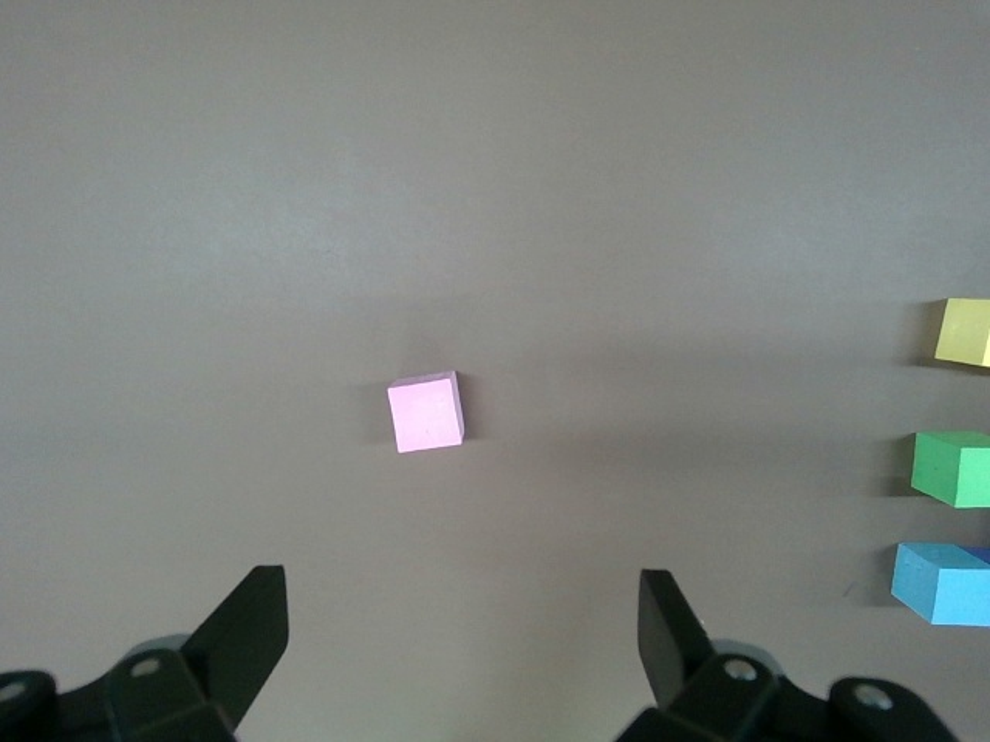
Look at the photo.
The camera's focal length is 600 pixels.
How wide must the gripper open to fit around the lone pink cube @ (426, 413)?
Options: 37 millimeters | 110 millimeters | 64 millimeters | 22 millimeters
64 millimeters

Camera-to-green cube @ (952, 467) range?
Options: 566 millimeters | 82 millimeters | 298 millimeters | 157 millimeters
566 millimeters

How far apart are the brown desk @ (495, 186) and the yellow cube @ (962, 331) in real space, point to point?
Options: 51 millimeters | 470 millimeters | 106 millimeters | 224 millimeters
470 millimeters

